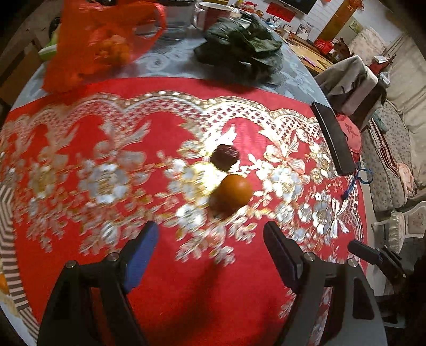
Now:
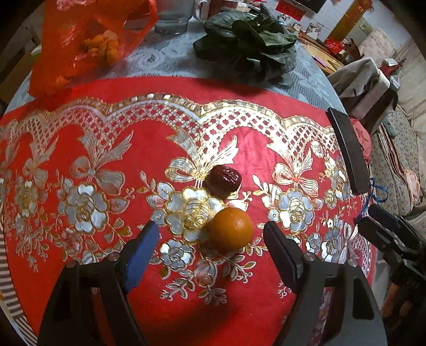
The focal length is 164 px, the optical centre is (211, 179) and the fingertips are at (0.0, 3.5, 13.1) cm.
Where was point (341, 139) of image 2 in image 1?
[324, 128]
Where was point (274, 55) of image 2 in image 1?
[263, 59]
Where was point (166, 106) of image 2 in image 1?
[175, 101]
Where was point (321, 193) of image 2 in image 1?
[307, 170]
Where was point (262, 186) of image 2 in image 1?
[257, 163]
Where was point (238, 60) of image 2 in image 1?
[233, 63]
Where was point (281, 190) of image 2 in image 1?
[272, 166]
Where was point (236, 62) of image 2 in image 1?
[231, 65]
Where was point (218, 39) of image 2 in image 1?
[216, 46]
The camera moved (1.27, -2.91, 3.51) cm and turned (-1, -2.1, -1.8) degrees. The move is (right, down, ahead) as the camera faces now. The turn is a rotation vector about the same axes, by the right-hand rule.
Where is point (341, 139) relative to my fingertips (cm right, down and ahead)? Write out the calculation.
Match in image 1: (324, 128)
Lens distortion: too large to triangulate
Estimated depth ~ 20.7 cm
Right of the camera ~ 22.1 cm
Down from the camera ~ -6.7 cm
Offset = (right, down, depth) - fingertips = (22.1, -6.7, 20.7) - (0.0, 3.5, 13.1) = (22.1, -10.2, 7.6) cm
Between the fingers? no
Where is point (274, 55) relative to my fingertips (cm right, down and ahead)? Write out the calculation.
Match in image 1: (263, 59)
Lens distortion: too large to triangulate
Estimated depth ~ 15.0 cm
Right of the camera ~ 7.9 cm
Down from the camera ~ -15.4 cm
Offset = (right, down, depth) - fingertips = (7.9, -15.4, 15.0) - (0.0, 3.5, 13.1) = (7.9, -18.9, 1.9) cm
Between the fingers? no
